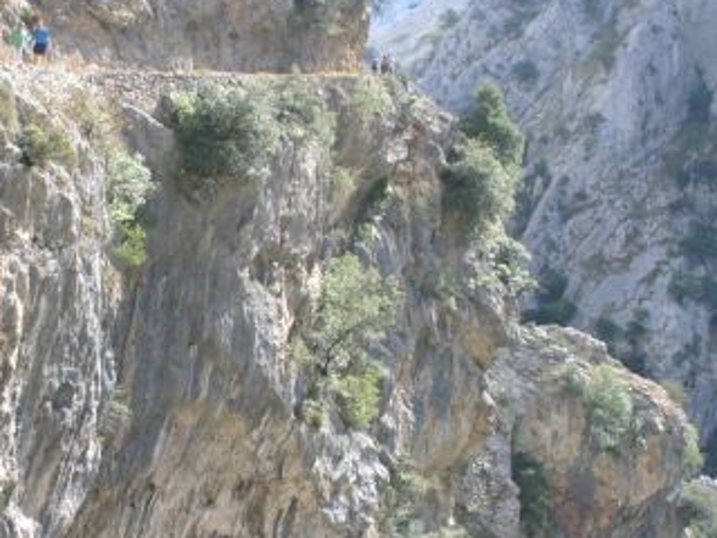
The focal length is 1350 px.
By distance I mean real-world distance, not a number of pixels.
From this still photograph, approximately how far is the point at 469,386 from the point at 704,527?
25166mm

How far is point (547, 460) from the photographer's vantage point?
1808 inches

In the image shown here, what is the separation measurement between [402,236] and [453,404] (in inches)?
190

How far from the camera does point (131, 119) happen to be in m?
21.6

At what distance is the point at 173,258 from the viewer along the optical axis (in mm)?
21892

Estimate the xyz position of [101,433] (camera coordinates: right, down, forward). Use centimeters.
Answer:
(-386, 248, 1998)

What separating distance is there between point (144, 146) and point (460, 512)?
2137 cm

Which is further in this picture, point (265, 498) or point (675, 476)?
point (675, 476)

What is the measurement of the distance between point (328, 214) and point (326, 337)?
2.65 metres

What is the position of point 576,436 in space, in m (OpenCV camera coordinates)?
(7.35, 5.68, 46.29)

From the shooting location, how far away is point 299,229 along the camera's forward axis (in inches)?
1042

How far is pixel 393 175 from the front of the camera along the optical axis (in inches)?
1289

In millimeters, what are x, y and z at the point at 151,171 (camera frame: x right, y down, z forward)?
(-3343, -1571, 21645)

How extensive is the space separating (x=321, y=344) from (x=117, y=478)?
297 inches

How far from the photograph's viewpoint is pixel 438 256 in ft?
113

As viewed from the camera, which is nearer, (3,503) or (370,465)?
(3,503)

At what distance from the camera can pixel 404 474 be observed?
32.0 metres

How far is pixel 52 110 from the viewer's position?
17432mm

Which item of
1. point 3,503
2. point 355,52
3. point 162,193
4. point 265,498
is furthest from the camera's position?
point 355,52

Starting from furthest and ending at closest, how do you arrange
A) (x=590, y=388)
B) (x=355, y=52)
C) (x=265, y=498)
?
(x=590, y=388), (x=355, y=52), (x=265, y=498)

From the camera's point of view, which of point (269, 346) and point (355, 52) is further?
point (355, 52)

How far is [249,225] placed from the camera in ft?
77.6

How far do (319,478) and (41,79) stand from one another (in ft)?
36.2
